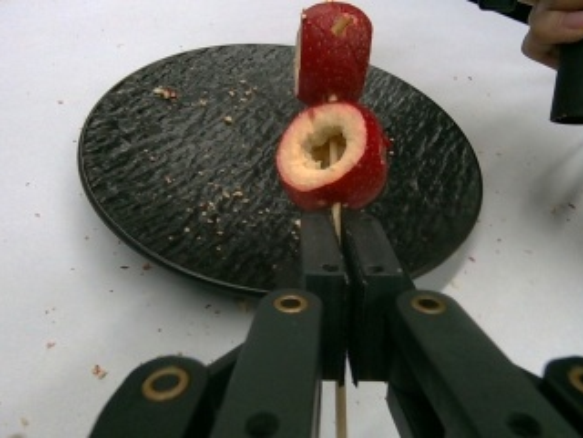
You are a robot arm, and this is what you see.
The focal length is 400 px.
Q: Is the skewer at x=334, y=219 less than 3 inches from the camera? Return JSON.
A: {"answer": false}
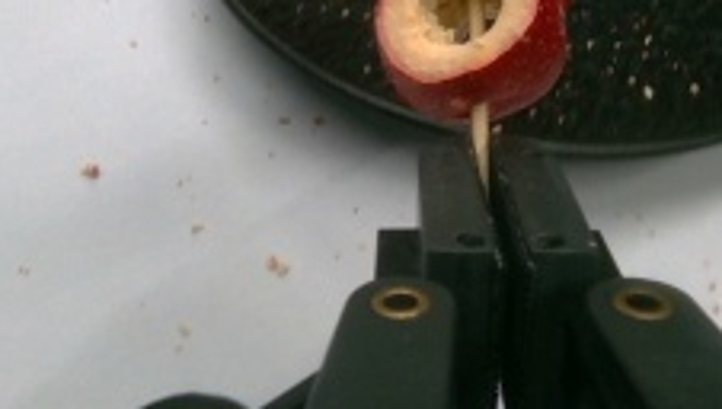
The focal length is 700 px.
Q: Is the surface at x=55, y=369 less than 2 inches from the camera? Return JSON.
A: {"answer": false}
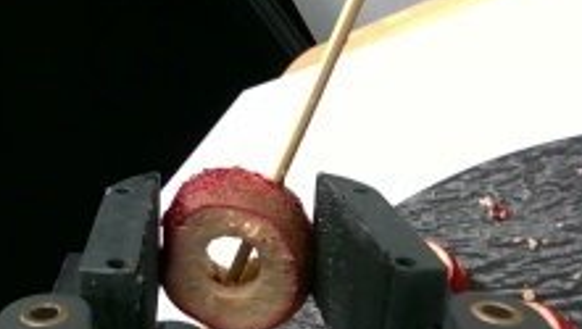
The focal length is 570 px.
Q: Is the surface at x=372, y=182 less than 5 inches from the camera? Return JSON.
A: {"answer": false}
